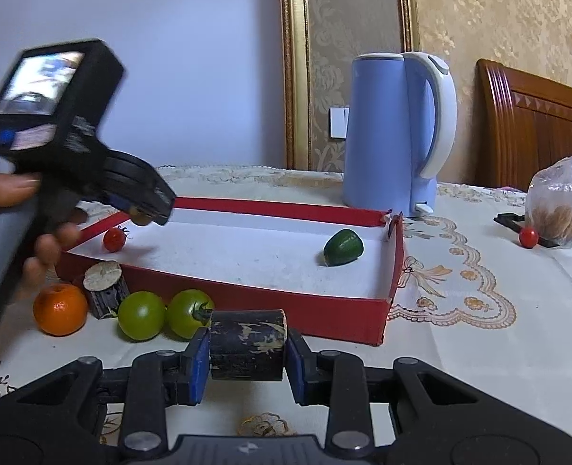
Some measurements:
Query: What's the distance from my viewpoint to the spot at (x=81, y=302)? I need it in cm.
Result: 22.8 centimeters
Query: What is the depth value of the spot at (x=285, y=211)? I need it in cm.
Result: 41.4 centimeters
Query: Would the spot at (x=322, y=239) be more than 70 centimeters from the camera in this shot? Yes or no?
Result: no
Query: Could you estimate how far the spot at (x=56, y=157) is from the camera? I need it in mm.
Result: 160 millimeters
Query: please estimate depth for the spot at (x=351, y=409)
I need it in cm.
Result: 6.7 centimeters
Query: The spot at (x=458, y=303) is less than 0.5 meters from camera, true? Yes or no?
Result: yes
